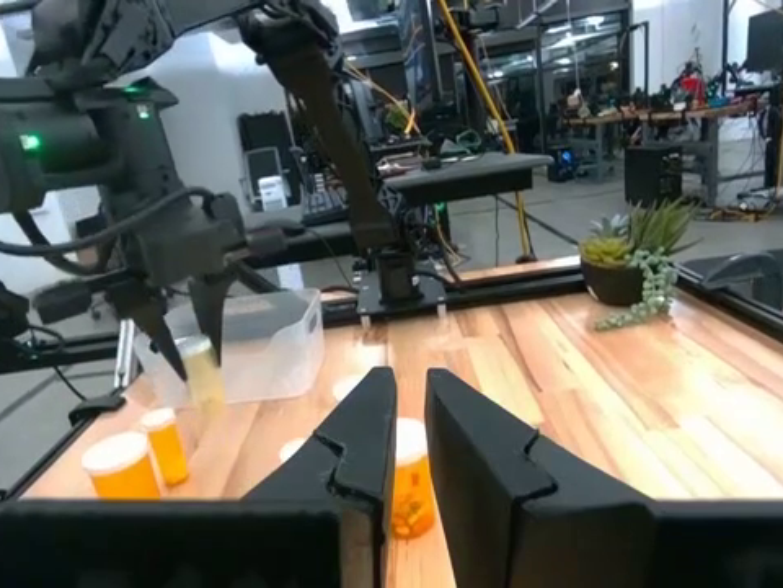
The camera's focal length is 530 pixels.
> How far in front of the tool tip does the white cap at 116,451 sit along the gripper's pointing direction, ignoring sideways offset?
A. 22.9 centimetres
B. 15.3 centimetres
A.
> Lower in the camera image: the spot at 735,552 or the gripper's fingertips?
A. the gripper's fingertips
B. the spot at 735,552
B.
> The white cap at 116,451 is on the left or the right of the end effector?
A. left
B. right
A.
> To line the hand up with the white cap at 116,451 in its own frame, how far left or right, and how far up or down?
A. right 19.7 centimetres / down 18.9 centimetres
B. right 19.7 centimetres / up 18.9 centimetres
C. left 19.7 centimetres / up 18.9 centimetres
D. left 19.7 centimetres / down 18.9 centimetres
D.
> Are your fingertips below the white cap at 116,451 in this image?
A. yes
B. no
B.
